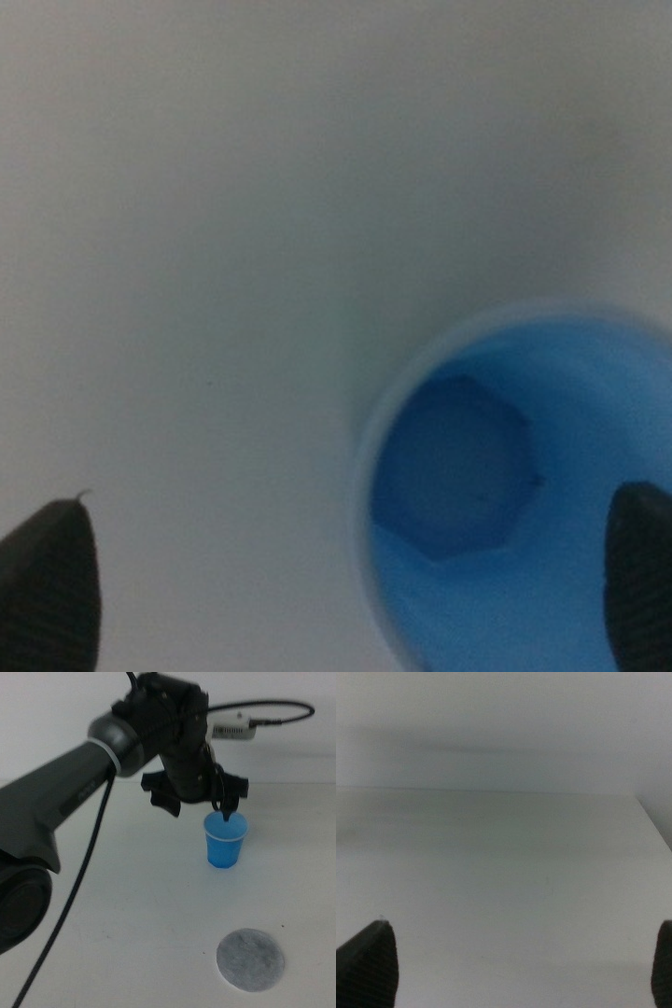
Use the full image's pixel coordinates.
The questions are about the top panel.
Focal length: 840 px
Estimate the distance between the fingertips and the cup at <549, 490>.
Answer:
10.3 cm.
